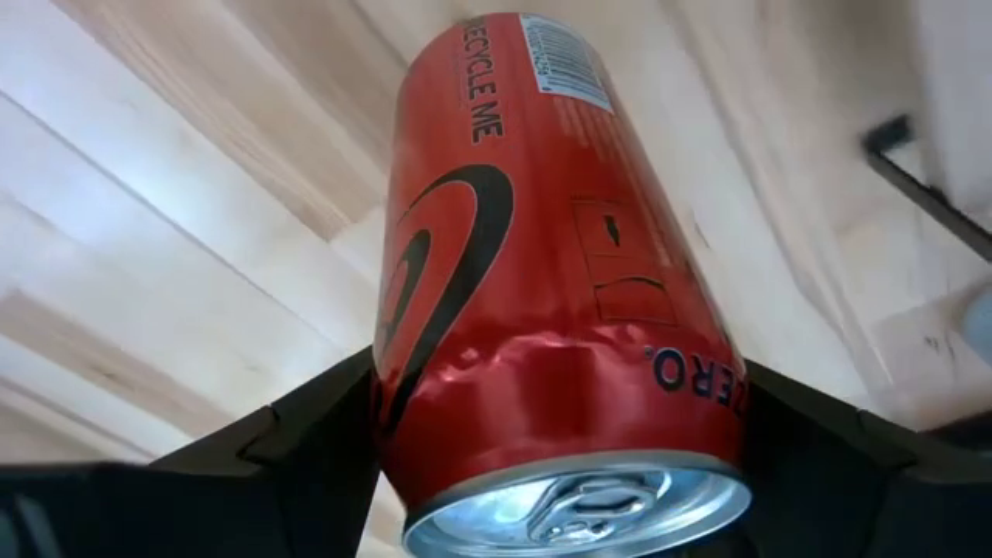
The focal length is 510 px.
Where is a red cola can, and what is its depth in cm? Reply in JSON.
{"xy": [563, 382], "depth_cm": 6.9}
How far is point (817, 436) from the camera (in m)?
0.071
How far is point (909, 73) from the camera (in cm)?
16.2
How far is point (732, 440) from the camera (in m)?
0.073
